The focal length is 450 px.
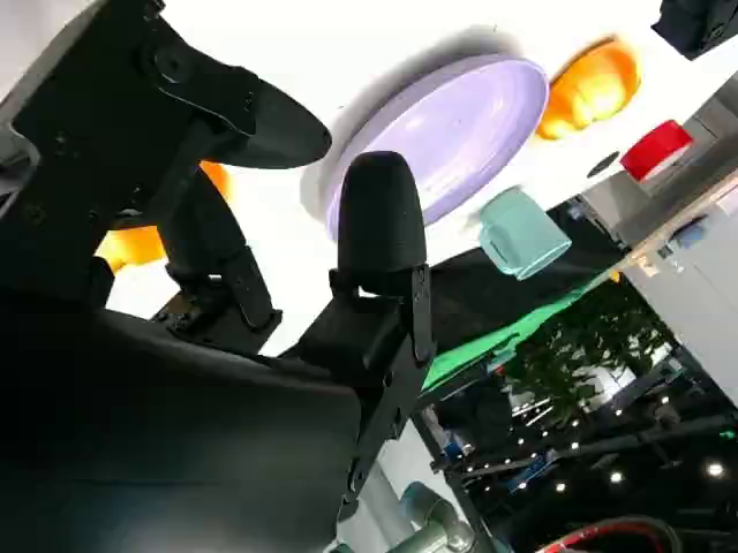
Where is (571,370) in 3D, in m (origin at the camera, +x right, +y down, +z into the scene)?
(1.593, 0.706, 3.549)

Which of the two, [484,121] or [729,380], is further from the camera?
[729,380]

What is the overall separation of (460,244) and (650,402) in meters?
4.00

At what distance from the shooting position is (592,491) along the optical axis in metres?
3.93

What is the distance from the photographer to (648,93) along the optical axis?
0.53 m

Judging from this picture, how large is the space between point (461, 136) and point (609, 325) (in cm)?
348.2

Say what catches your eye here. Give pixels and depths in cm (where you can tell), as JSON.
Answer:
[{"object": "plate", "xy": [461, 115], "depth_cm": 33.1}, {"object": "teal mug", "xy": [525, 236], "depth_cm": 52.4}, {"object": "bread", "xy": [133, 244]}]

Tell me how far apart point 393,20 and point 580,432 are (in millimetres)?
4465

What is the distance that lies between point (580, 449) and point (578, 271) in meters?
3.52

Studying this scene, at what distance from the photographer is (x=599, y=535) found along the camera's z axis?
370.3 cm

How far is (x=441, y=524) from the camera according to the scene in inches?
49.12

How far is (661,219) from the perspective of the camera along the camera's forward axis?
2.01 meters

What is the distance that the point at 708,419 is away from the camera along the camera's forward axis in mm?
3498

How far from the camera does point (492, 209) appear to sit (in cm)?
54.5

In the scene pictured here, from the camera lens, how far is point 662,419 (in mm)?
3718

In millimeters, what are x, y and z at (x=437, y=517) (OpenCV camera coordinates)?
(192, 670, 1266)

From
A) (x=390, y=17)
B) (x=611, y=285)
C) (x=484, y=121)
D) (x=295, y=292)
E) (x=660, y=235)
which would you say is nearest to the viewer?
(x=390, y=17)

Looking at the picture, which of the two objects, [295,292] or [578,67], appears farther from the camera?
[295,292]
